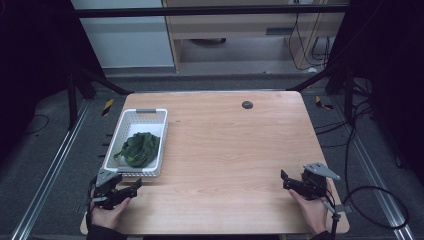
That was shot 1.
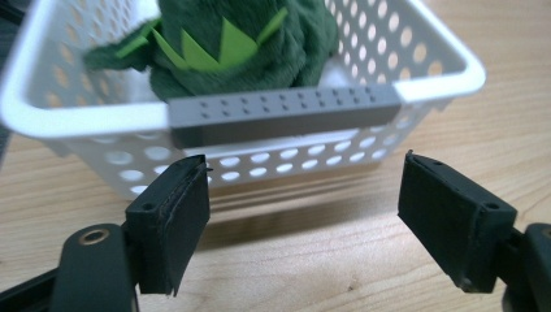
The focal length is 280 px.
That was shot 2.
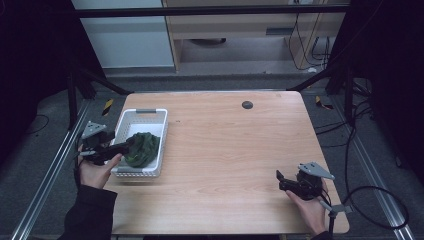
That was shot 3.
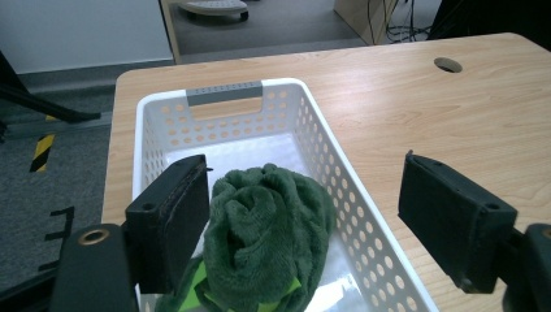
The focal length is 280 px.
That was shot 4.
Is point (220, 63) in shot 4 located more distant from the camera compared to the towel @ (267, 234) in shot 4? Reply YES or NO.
YES
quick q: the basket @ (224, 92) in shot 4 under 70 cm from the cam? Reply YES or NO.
YES
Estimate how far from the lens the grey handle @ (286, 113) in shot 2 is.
9.8 cm
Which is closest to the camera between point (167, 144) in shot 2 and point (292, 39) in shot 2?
Point (167, 144) in shot 2
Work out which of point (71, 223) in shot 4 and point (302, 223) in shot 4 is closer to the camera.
Point (302, 223) in shot 4
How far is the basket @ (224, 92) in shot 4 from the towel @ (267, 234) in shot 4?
17.7 cm
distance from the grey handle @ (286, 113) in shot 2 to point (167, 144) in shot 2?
4.2 cm
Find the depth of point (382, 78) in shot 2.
16.8 cm
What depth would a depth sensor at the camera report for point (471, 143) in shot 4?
37.2 cm
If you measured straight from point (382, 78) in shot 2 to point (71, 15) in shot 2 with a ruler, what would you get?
17.1 cm
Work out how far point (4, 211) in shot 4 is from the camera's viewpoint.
90.1 cm
